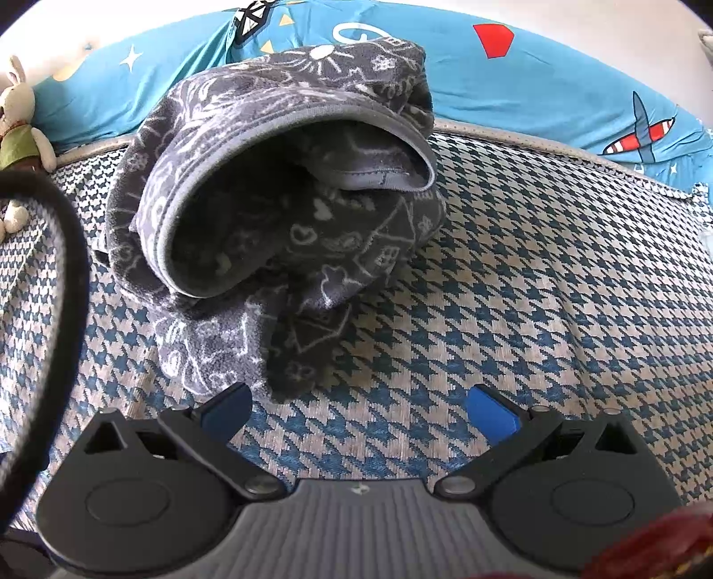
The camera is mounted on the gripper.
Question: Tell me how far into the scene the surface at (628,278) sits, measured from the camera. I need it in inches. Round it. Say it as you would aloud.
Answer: ten inches

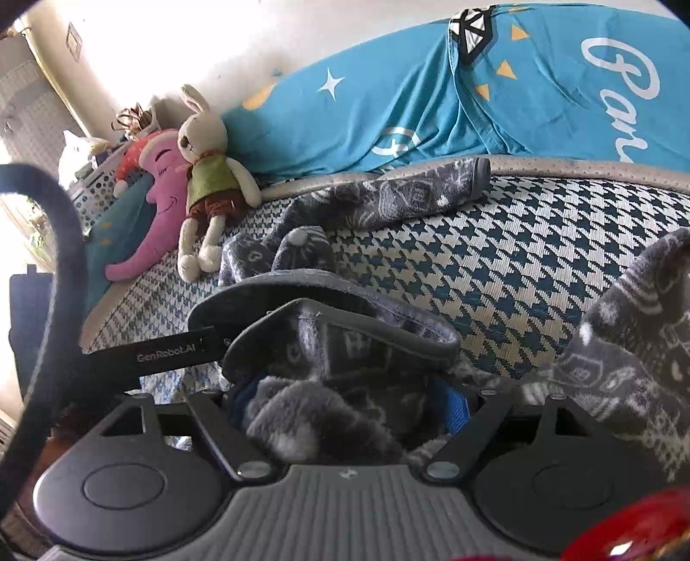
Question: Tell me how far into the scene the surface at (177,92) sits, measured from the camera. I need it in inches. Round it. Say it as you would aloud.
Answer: twenty-five inches

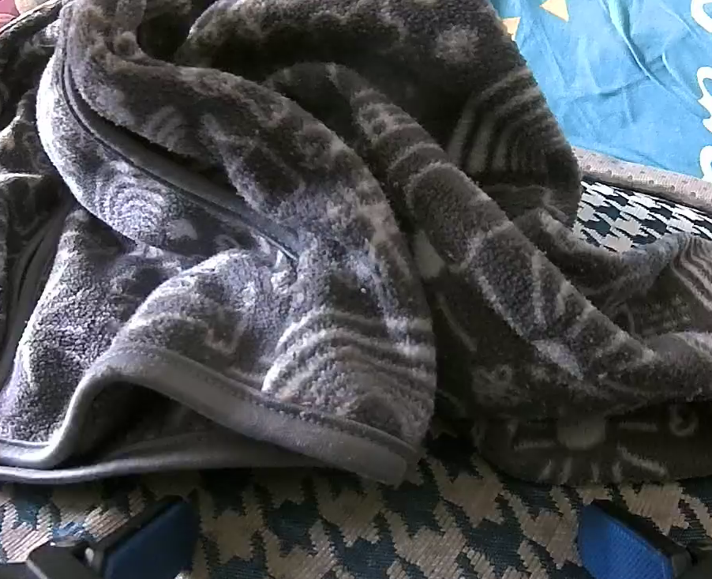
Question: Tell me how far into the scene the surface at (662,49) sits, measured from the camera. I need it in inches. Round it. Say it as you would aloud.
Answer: twelve inches

